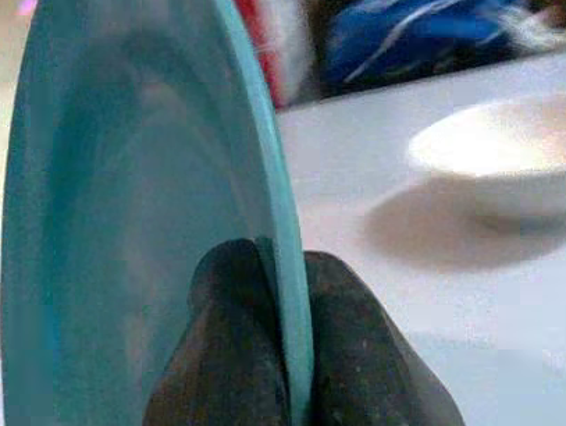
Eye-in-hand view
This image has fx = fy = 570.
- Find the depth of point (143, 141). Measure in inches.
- Estimated at 6.1 inches.
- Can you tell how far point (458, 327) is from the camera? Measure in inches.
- About 13.0 inches.
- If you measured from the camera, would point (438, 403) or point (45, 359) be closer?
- That's point (438, 403).
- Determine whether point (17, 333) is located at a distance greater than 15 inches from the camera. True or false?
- false
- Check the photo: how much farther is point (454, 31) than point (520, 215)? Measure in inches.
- By about 19.0 inches.
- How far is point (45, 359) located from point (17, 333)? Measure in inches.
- That's roughly 0.6 inches.
